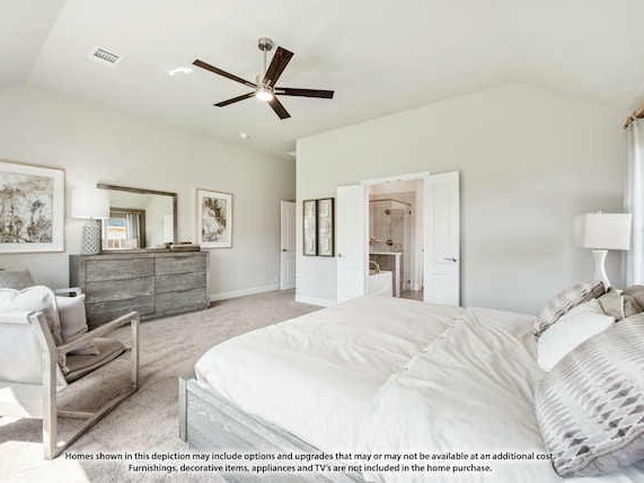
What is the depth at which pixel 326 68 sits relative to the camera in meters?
3.18

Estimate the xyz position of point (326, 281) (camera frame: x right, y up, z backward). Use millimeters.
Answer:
(68, -713, -5262)

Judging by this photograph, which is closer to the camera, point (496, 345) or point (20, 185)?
point (496, 345)

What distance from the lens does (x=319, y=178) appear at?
5299 millimetres

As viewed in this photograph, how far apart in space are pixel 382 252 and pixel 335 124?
3087 mm

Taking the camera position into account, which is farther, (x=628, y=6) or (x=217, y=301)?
(x=217, y=301)

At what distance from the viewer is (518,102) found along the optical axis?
3.54 m

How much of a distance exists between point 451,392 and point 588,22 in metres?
2.75

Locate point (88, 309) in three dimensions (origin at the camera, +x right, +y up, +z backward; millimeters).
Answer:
(-2853, -831, -3474)

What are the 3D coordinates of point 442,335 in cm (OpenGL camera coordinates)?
(68, -53, -169)

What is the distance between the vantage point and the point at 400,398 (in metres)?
1.03

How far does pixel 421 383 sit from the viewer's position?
1.14 meters

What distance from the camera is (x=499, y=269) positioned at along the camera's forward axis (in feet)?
12.1

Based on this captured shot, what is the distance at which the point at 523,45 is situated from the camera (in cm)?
274

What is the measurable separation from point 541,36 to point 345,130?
2.84 m

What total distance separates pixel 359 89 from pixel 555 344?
3.33 metres

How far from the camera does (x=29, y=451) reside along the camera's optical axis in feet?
5.08

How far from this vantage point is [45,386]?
1.45 metres

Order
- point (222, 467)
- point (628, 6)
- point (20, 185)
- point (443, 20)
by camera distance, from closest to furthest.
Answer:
point (222, 467)
point (628, 6)
point (443, 20)
point (20, 185)

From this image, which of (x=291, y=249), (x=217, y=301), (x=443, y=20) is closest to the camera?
(x=443, y=20)

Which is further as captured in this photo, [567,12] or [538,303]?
[538,303]

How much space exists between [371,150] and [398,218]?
272cm

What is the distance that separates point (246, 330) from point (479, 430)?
3243 mm
